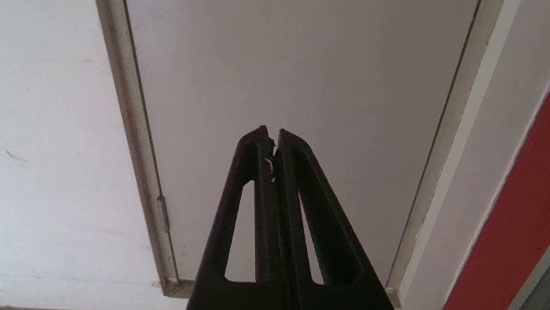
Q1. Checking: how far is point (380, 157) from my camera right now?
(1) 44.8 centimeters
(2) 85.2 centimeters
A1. 2

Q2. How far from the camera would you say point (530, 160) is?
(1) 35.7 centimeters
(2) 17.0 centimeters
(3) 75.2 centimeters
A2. 3

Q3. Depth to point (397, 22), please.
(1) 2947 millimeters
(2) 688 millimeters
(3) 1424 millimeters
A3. 2

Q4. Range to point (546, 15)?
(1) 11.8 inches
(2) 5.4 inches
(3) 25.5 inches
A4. 3

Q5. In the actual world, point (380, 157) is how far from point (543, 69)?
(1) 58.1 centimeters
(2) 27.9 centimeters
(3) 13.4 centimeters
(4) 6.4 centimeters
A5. 2

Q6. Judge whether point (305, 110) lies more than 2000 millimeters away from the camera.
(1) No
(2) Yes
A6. 1

